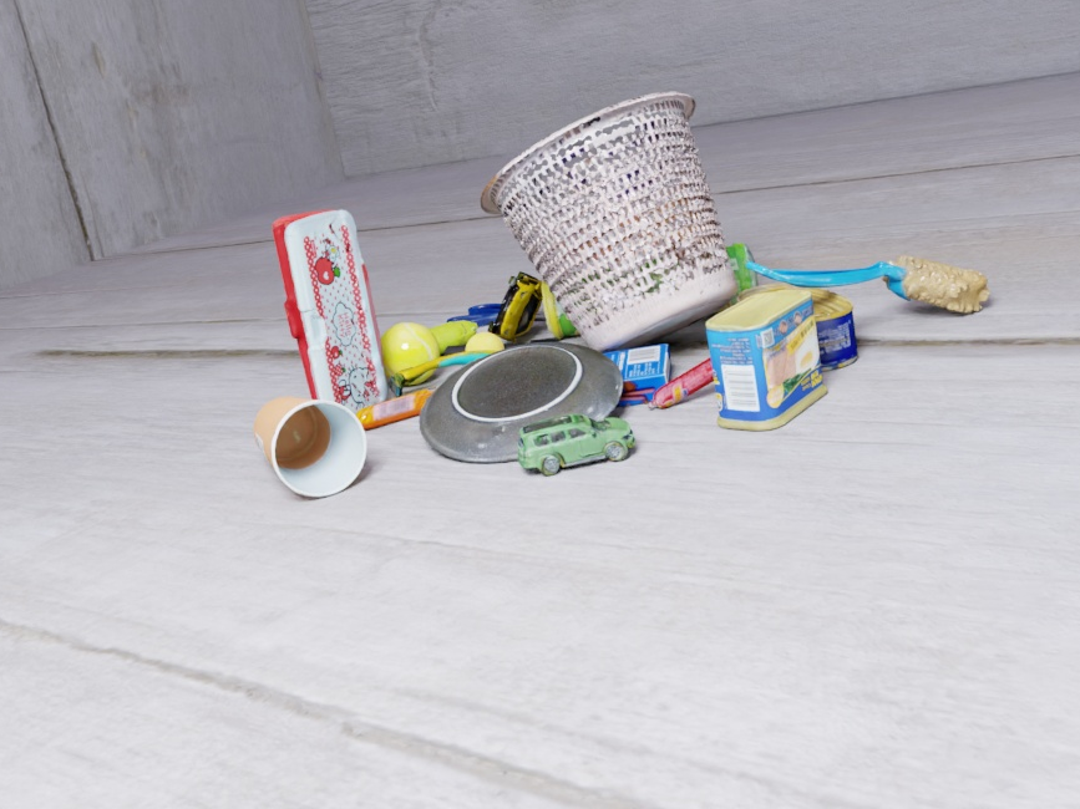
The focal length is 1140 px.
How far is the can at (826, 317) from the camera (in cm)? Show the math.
Opposite edges: (755, 287), (849, 365)
Actual size parallel to the image plane ≈ 10.9 cm
Size in the image = √((849 − 755)² + (365 − 287)²) = 122 px
Distance = focal length × actual size ÷ size in the image = 1140 × 10.9 ÷ 122 = 101.9 cm
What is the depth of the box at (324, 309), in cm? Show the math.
Opposite edges: (311, 211), (351, 410)
Actual size parallel to the image plane ≈ 19.4 cm
Size in the image = √((351 − 311)² + (410 − 211)²) = 203 px
Distance = focal length × actual size ÷ size in the image = 1140 × 19.4 ÷ 203 = 108.9 cm
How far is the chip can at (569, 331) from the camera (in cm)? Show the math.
Opposite edges: (544, 316), (754, 272)
Actual size parallel to the image plane ≈ 22.7 cm
Size in the image = √((754 − 544)² + (316 − 272)²) = 215 px
Distance = focal length × actual size ÷ size in the image = 1140 × 22.7 ÷ 215 = 120.4 cm
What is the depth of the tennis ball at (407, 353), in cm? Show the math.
Opposite edges: (381, 350), (440, 350)
Actual size parallel to the image plane ≈ 6.1 cm
Size in the image = 440 − 381 = 59 px
Distance = focal length × actual size ÷ size in the image = 1140 × 6.1 ÷ 59 = 117.9 cm
